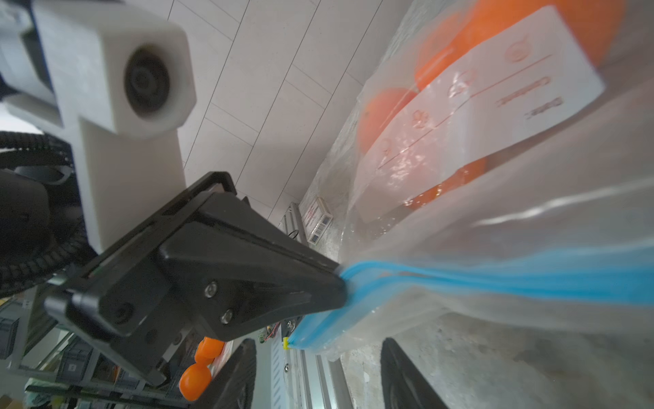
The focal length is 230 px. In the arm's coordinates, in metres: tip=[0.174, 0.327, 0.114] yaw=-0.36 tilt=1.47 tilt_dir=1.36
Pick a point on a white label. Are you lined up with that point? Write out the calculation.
White label: pixel (525, 80)
Going straight down, the gripper lands at: (477, 396)
Error right in the picture: about 0.121 m
Error up in the picture: about 0.084 m
Picture right, in the arm's axes = (cos(yaw), sin(yaw)) = (cos(-0.36), sin(-0.36)) = (0.936, -0.352)
Picture up, in the arm's axes = (-sin(yaw), cos(yaw)) = (0.352, 0.936)
Move = error right * picture right + error up * picture up = 0.121 * (0.936, -0.352) + 0.084 * (0.352, 0.936) = (0.143, 0.036) m
Goal = tip + move = (0.174, 0.327) + (0.143, 0.036) = (0.317, 0.363) m
Length of the move = sqrt(0.143^2 + 0.036^2) = 0.147 m
Lined up (within 0.02 m)? 0.147 >= 0.02, so no
